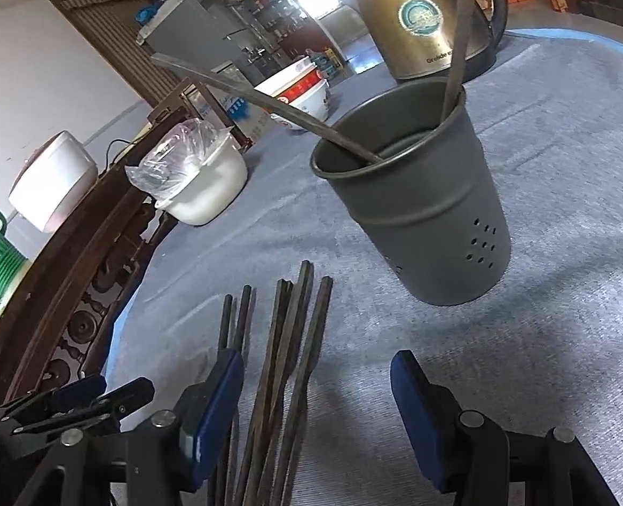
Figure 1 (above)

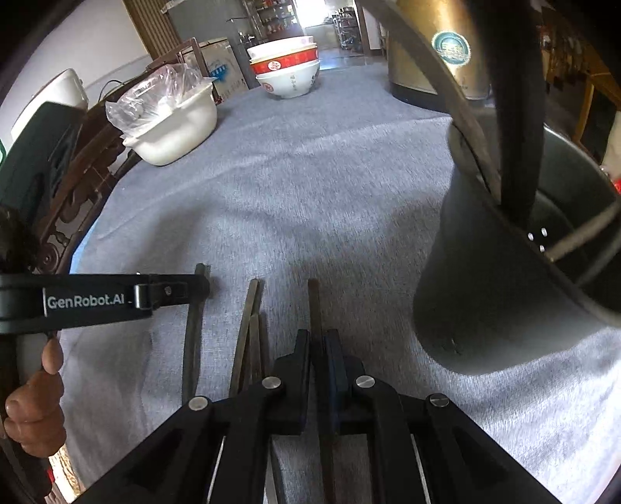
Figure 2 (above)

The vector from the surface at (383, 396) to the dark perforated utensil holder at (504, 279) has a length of 5 centimeters.
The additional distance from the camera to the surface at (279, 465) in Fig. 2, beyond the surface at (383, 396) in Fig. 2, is 2 centimeters.
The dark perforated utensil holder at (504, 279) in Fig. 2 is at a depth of 4 centimeters.
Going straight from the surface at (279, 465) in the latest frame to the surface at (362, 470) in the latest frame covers 4 centimeters.
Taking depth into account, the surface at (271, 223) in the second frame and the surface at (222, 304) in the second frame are 7 centimeters apart.
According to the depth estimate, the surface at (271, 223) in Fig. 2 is 17 centimeters from the camera.
